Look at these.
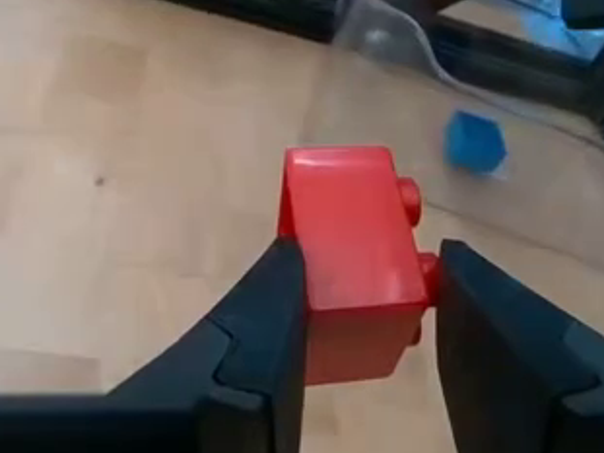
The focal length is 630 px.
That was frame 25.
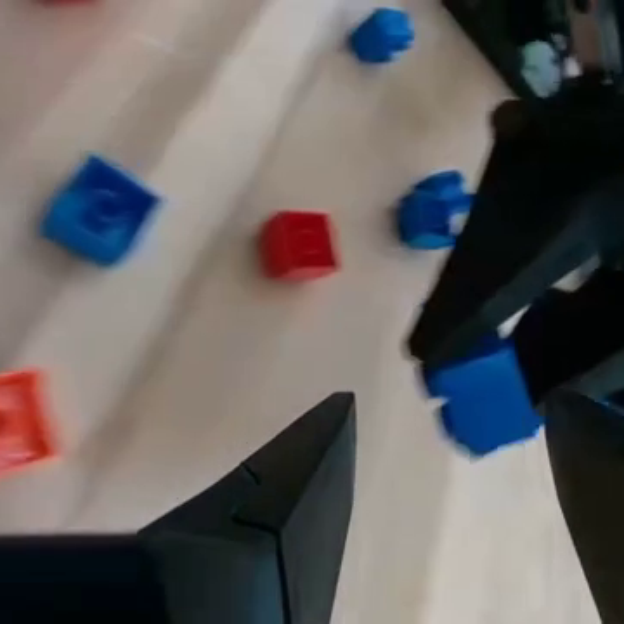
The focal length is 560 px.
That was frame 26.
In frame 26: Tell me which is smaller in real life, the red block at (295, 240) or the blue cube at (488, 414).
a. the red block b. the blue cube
b.
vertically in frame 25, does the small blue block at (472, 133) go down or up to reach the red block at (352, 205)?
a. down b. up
a.
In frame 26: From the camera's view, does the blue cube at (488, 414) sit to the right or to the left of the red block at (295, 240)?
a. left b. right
b.
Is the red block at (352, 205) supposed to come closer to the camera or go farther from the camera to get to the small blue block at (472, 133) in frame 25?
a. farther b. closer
a.
